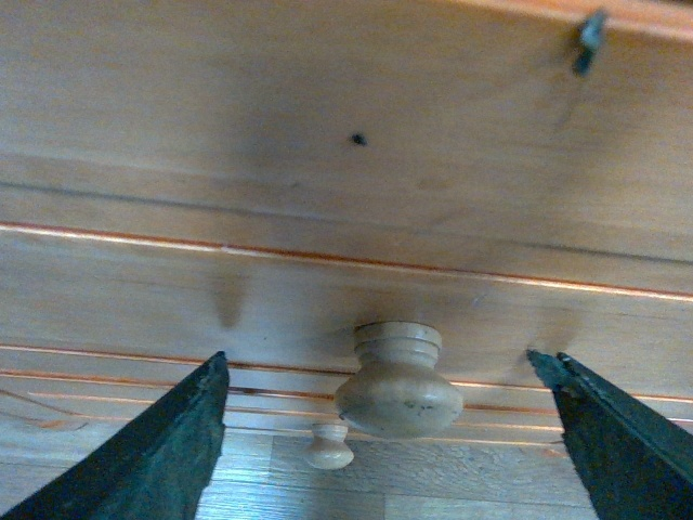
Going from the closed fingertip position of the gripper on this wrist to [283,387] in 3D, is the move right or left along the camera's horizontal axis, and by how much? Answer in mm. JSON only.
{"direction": "left", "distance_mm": 28}

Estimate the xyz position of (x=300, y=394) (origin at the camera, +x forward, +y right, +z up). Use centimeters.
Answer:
(14.2, -1.5, -4.3)

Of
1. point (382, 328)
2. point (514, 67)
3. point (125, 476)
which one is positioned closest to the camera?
point (514, 67)

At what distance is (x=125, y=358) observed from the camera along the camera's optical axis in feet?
0.376

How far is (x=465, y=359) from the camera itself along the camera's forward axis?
103mm

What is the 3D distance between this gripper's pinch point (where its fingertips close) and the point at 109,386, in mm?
98

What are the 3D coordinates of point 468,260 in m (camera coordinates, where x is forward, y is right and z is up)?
(0.064, 0.018, 0.001)

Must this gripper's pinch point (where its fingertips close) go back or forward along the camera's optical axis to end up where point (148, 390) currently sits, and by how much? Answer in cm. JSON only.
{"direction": "forward", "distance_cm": 4.6}

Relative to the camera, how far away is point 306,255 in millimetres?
64

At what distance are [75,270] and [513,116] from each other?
69 mm

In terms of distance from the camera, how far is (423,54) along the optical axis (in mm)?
40

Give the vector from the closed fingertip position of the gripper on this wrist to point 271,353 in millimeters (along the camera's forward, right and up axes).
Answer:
(6, -27, 1)

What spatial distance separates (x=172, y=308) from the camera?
84 mm

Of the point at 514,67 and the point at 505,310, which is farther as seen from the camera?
the point at 505,310

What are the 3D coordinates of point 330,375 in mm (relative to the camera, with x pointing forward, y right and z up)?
(121, -5, -31)

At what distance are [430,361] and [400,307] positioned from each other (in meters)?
0.015

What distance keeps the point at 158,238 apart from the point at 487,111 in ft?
0.155

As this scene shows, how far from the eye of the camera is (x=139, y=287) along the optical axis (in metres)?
0.076

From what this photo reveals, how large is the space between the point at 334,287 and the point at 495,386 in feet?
0.236

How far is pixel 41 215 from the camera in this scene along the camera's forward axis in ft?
0.194

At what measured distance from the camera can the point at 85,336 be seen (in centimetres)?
10.0

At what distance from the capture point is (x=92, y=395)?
0.155 m

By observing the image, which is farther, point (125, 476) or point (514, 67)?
point (125, 476)

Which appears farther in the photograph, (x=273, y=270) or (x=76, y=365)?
(x=76, y=365)

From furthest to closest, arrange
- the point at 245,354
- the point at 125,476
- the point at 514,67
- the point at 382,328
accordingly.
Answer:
the point at 245,354, the point at 382,328, the point at 125,476, the point at 514,67

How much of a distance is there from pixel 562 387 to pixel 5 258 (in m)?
0.107
